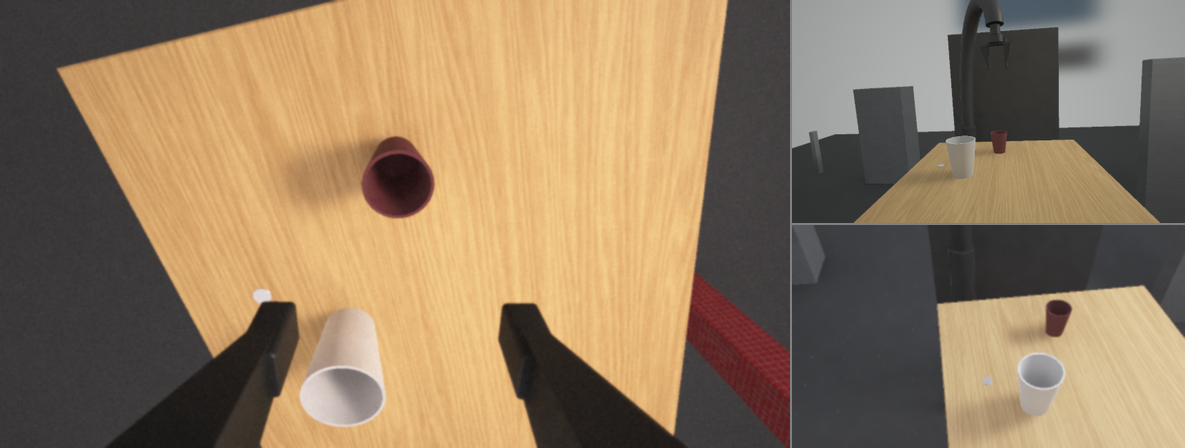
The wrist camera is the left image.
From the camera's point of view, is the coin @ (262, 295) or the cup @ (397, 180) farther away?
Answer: the coin
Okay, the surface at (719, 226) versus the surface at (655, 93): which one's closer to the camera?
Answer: the surface at (655, 93)
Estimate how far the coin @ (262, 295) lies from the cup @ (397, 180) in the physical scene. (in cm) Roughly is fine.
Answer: 23 cm
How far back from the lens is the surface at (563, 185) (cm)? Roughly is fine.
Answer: 47 cm
